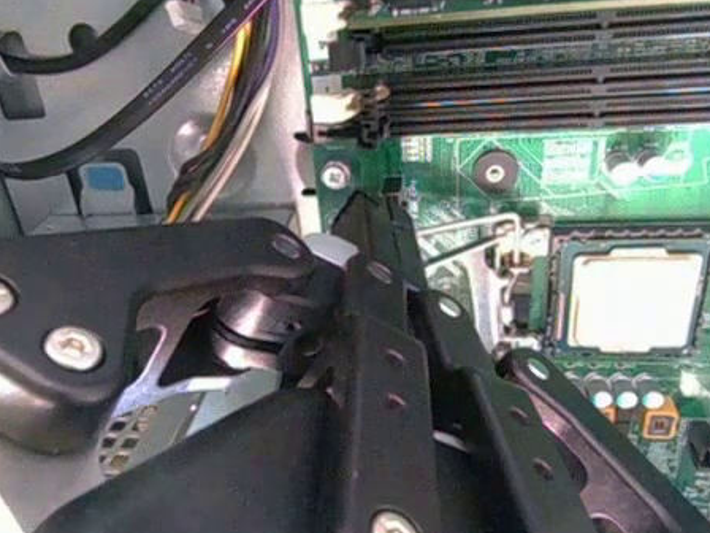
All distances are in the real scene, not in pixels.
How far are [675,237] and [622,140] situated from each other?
1.23 inches

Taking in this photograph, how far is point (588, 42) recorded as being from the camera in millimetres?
150

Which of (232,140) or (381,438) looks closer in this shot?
(381,438)

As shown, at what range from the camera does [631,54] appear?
0.15 meters

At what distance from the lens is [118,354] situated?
0.07 meters

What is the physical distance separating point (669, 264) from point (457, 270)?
0.06 m

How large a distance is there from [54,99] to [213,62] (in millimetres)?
54

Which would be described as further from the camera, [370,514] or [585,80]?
[585,80]

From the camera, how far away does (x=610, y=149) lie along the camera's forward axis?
0.548 feet

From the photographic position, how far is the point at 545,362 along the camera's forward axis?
0.12 meters

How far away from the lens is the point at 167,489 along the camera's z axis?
6.3 centimetres

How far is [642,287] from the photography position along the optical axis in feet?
0.58

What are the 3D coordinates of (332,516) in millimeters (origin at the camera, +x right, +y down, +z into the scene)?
(-2, 26, 64)

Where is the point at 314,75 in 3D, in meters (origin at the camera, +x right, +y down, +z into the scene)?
(-0.010, -0.047, 0.155)

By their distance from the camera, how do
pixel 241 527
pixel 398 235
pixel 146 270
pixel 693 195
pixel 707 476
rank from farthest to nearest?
pixel 707 476 > pixel 693 195 > pixel 398 235 > pixel 146 270 > pixel 241 527

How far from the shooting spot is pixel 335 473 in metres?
0.07

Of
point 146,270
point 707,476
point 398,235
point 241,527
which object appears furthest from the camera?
point 707,476

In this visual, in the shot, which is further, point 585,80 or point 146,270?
point 585,80

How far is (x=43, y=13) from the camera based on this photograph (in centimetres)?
17.7

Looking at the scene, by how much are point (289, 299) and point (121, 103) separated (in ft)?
0.38

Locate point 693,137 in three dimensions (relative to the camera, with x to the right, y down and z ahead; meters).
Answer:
(0.086, -0.033, 0.162)

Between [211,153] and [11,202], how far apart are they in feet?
0.32

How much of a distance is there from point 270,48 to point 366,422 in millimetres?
112
